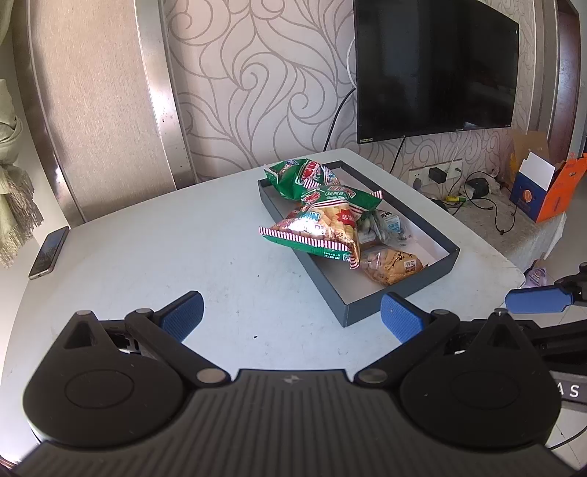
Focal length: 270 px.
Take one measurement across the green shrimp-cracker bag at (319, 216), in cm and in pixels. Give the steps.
Actual size ≈ 8.2 cm
Opposite edges: (307, 252), (330, 185)
Apparent size = √((330 - 307)² + (252 - 185)²) = 71 px
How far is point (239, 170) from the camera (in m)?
0.739
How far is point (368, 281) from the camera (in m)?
0.325
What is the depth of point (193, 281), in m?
0.353
